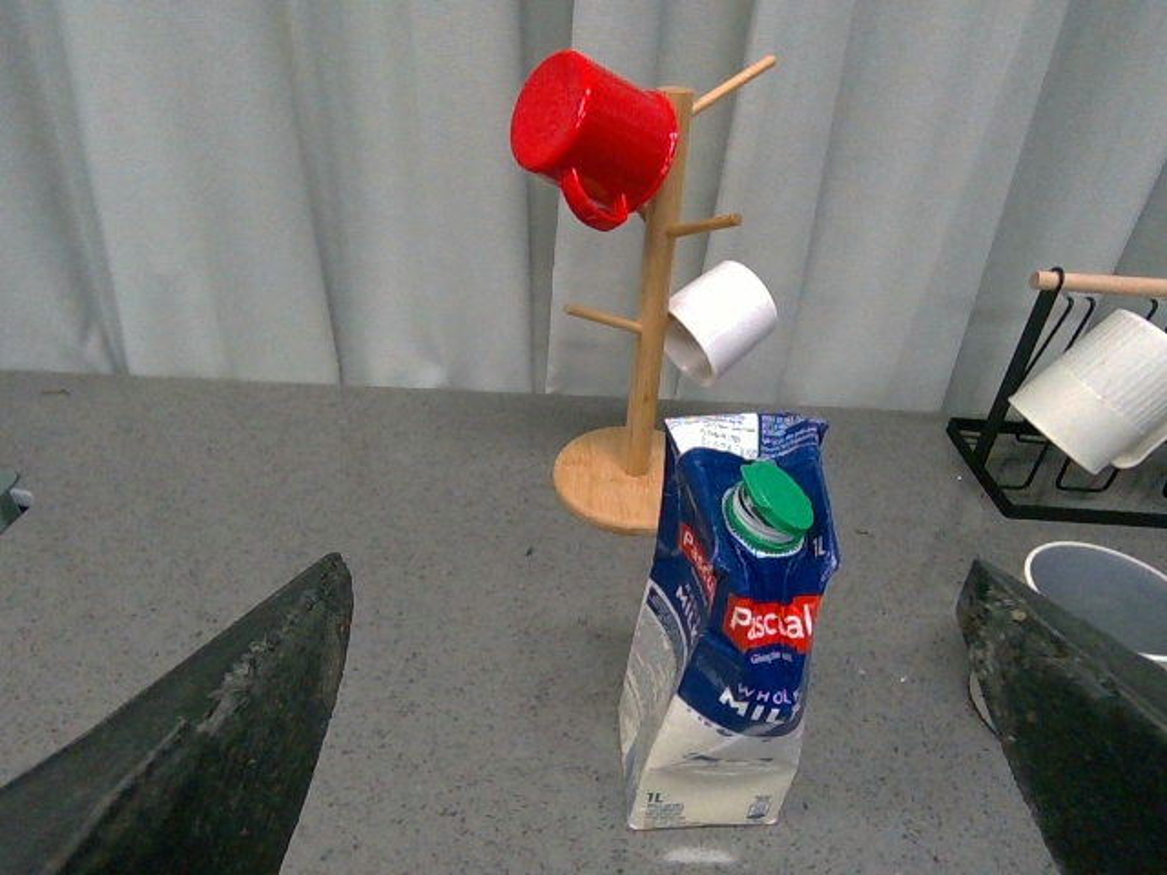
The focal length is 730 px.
Were the red mug and the cup swapped, would the camera then see the red mug to the left or right of the cup?
Answer:
Right
If my eyes are on the red mug and I'm where the camera is, should I glance left or right to spot the cup?
Answer:
Right
